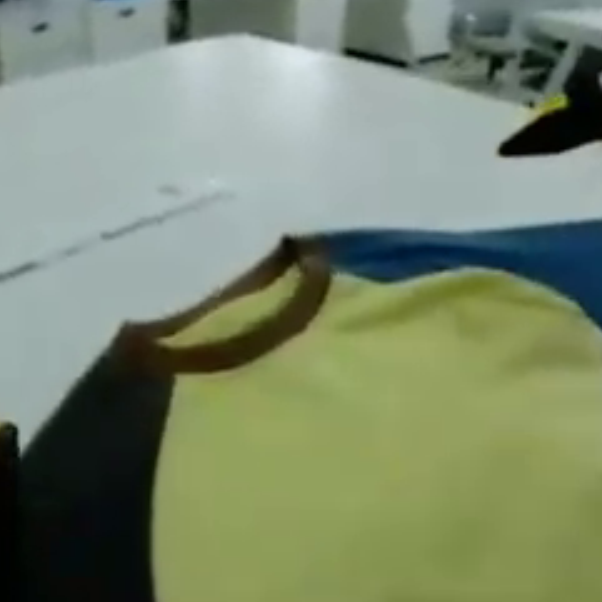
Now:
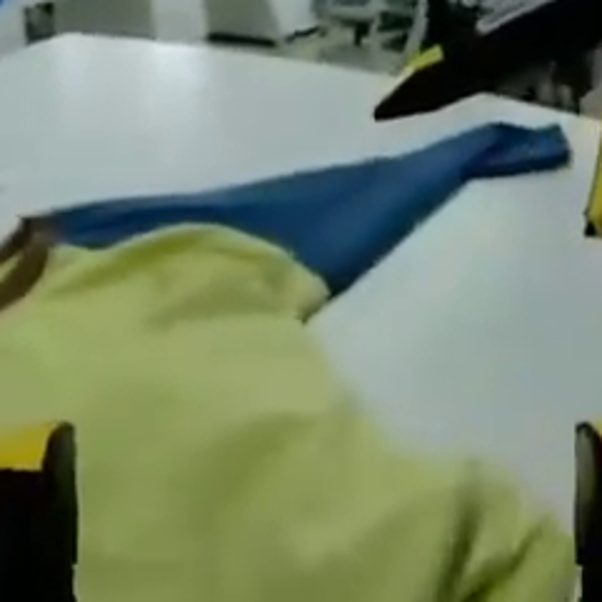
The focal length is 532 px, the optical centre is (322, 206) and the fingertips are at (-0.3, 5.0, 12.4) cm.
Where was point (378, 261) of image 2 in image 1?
out of view
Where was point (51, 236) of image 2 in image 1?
[324, 262]
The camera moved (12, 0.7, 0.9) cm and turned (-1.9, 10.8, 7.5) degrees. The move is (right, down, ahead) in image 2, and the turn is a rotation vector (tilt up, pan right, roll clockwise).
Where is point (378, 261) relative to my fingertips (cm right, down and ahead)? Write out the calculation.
Match in image 1: out of view, so can't triangulate
Depth ≈ 31.1 cm
Right of the camera = (x - centre x) · depth / focal length = (378 - 322) · 31.1 / 532 = 3.3 cm
Down from the camera = (y - centre y) · depth / focal length = (261 - 206) · 31.1 / 532 = 3.2 cm
Offset = (right, down, depth) - fingertips = (3.3, 3.2, 31.1) - (-0.3, 5.0, 12.4) = (3.6, -1.8, 18.7) cm
Between the fingers? no
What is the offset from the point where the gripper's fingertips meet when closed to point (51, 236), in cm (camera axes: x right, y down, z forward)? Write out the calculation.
Match in image 1: (324, 262)
Lens distortion: too large to triangulate
Depth ≈ 31.6 cm
Right of the camera ≈ -17.8 cm
Down from the camera ≈ 2.0 cm
Offset = (right, down, depth) - fingertips = (-17.8, 2.0, 31.6) - (-0.3, 5.0, 12.4) = (-17.5, -3.0, 19.2) cm
Between the fingers? no
